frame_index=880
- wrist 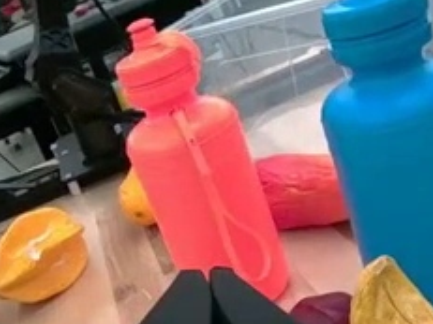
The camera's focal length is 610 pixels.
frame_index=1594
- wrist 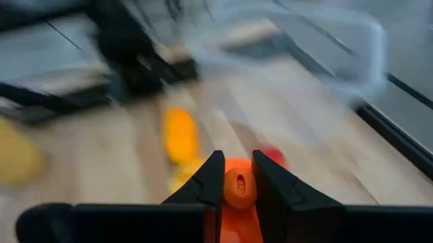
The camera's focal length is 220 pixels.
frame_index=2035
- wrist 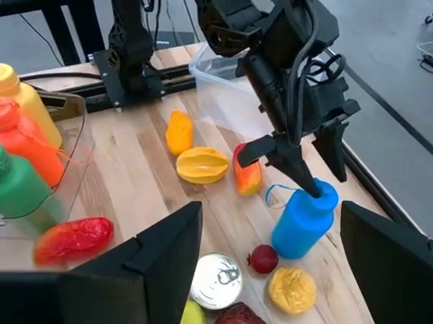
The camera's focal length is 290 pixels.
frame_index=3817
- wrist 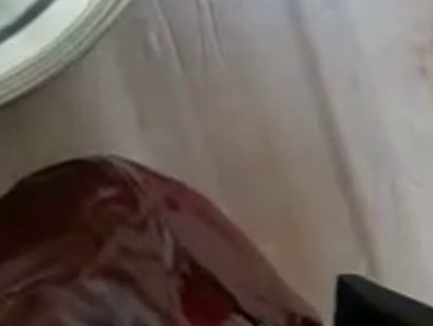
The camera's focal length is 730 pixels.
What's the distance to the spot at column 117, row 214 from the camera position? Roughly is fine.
89 millimeters.

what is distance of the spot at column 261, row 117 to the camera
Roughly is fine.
147 millimeters.

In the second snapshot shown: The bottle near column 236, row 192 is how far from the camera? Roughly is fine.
88 millimeters.

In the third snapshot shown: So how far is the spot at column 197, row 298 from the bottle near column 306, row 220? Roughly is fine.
198 millimeters.

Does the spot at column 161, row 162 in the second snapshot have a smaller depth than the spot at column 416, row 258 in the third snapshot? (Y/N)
N.

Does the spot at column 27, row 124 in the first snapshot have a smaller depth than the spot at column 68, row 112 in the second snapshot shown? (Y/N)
N.

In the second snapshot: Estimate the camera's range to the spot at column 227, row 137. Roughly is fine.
399 millimeters.

